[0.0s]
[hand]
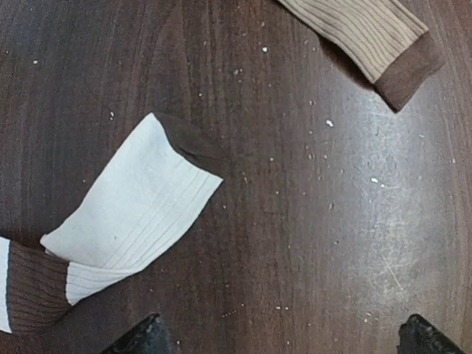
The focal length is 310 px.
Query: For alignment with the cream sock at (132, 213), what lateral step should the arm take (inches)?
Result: left 4.1
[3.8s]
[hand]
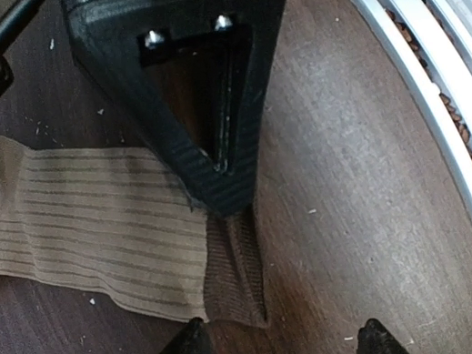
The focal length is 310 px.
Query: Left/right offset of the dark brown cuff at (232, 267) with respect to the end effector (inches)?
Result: left 0.9
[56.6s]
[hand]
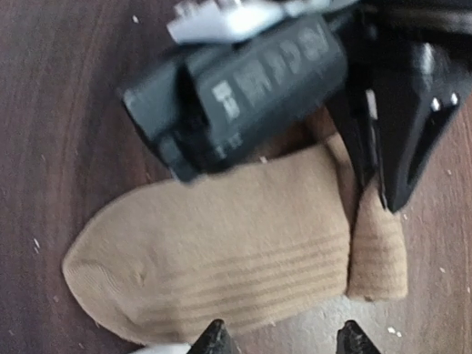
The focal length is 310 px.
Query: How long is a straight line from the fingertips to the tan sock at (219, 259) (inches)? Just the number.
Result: 2.1
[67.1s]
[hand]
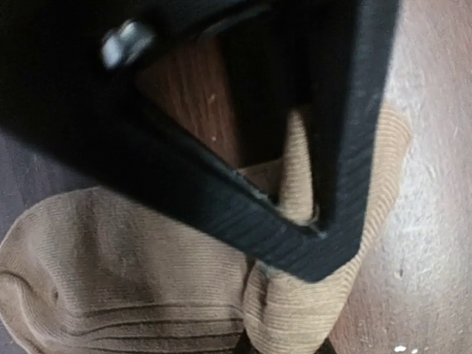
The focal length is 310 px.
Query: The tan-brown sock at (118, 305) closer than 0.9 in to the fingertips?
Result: no
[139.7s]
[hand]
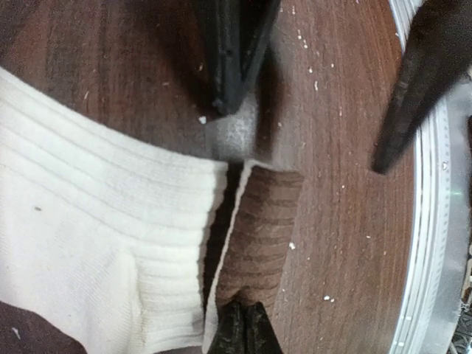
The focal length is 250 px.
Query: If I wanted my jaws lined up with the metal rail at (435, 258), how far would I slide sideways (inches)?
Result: right 9.3
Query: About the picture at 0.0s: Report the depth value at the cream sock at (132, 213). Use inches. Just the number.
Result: 7.7
